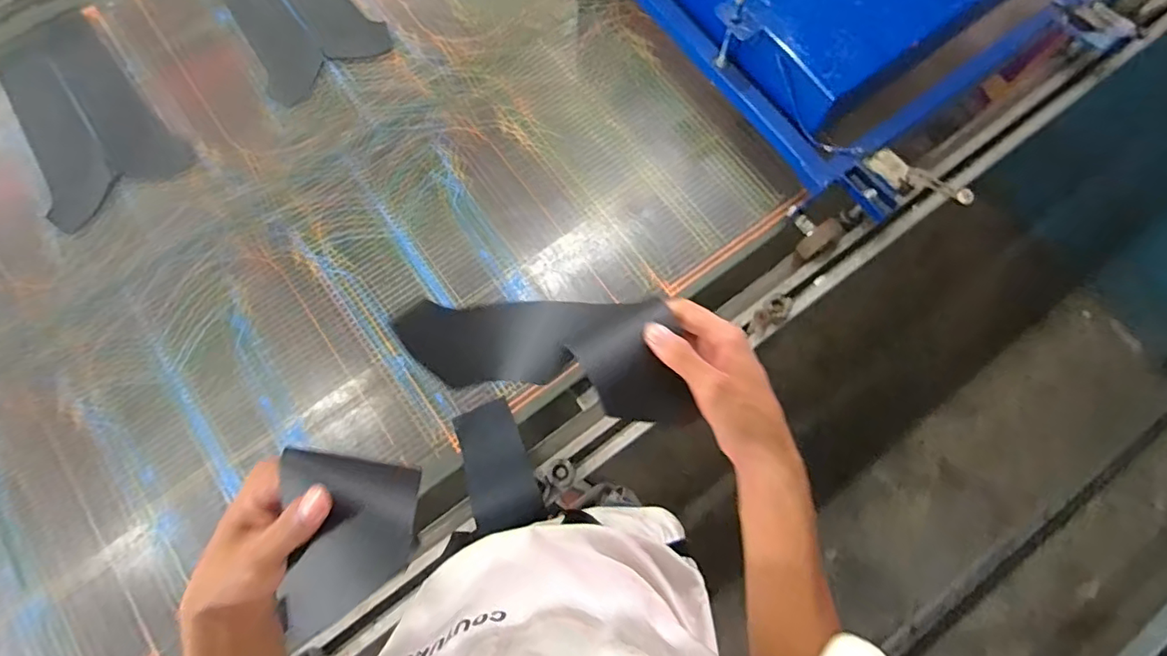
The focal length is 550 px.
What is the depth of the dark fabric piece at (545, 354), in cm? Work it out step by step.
Opposite edges: (393, 332), (683, 332)
Actual size ≈ 27.1 cm
Apparent size = 683 − 393 = 290 px
Distance = focal length × actual size / apparent size = 550 × 27.1 / 290 = 51.4 cm
